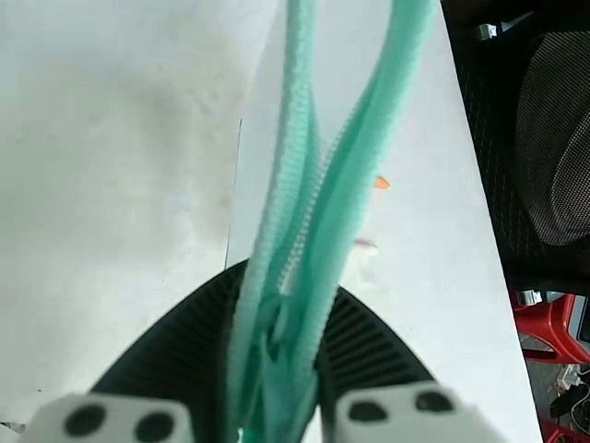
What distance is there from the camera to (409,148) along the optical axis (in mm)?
436

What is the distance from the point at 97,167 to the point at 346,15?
0.915 ft

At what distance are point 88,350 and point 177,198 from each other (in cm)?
11.9

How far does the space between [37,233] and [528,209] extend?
25.30 inches

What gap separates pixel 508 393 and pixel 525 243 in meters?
0.272

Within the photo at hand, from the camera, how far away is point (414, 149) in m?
0.439

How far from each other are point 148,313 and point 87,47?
0.193 metres

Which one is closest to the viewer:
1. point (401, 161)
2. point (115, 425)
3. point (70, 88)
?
point (115, 425)

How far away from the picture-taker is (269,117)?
359 millimetres

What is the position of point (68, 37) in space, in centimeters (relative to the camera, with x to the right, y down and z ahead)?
(-16.4, -12.8, 29.0)

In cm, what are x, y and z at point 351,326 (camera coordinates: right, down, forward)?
(1.2, 2.7, 10.8)

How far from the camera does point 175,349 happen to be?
0.310ft

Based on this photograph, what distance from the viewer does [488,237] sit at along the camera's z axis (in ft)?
1.569

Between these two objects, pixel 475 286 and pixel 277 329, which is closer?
pixel 277 329

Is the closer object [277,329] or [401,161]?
[277,329]

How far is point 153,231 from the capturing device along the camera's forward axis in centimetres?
30.3

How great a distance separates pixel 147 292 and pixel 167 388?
229 mm

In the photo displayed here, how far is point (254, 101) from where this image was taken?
0.355 m

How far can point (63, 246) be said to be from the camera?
0.899 feet

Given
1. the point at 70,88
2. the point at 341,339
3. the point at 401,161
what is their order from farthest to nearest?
the point at 401,161, the point at 70,88, the point at 341,339

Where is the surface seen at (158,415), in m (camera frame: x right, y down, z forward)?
(-0.026, 0.035, 0.074)

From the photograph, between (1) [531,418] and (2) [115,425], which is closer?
(2) [115,425]

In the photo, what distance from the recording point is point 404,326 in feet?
1.335
